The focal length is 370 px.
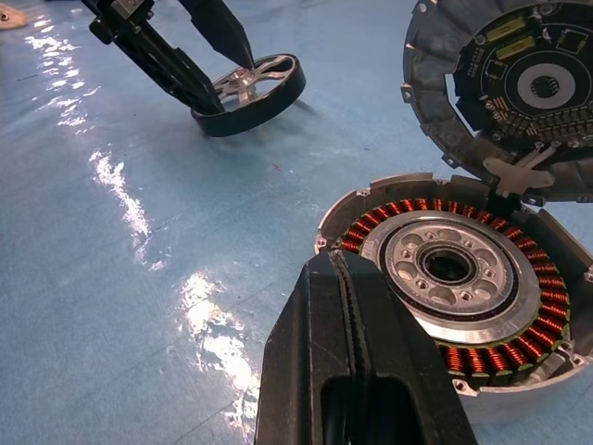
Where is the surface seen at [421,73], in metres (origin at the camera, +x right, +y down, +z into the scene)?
(0.048, -0.055, 0.134)

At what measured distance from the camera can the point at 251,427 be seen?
122mm

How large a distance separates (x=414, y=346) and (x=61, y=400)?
0.433 ft

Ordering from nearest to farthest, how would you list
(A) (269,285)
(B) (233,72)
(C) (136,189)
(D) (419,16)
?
(D) (419,16) → (A) (269,285) → (C) (136,189) → (B) (233,72)

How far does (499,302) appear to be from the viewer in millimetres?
118

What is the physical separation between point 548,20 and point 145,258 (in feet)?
0.588

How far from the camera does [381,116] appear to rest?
264mm

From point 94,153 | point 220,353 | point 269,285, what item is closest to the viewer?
point 220,353

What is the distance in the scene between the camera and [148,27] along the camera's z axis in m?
0.211

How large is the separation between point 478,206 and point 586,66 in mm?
67

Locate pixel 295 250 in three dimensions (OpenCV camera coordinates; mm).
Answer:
(1, 14, 177)

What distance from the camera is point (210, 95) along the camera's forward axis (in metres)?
0.233

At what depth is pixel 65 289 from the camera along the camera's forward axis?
6.51 inches

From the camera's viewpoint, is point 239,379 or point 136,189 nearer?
point 239,379

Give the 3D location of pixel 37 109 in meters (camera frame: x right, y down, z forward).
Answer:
(-0.211, -0.093, 0.296)

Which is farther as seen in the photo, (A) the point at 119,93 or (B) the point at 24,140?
(A) the point at 119,93

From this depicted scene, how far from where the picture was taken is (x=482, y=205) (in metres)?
0.158

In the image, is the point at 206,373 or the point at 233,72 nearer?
the point at 206,373

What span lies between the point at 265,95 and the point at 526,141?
155 millimetres

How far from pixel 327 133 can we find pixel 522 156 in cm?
13.7

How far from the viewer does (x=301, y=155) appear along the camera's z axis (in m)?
0.234

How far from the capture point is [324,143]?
24.3 cm

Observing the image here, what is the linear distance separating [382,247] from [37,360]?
142 mm
